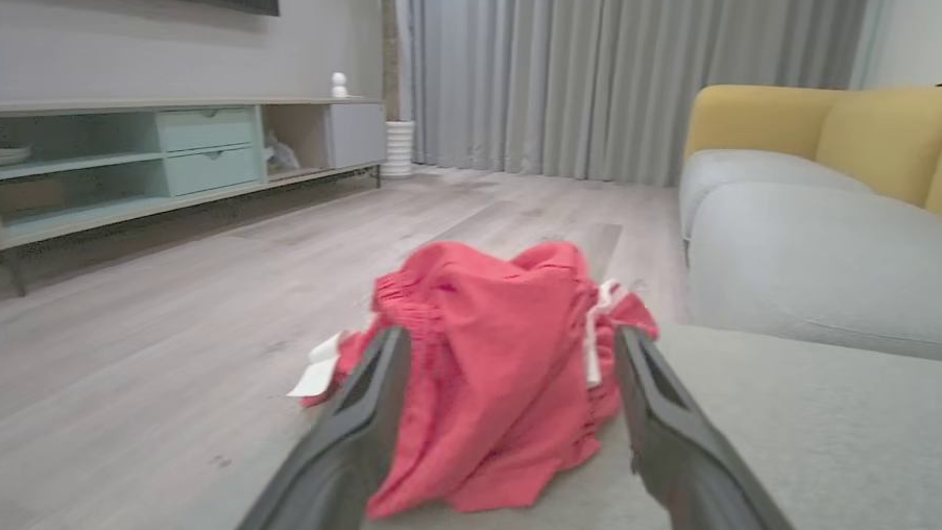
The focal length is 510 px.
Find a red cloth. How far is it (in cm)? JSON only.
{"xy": [504, 411], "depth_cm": 23.4}
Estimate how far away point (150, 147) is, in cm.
168.9
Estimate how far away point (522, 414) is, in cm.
26.1
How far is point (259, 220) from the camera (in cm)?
221.9
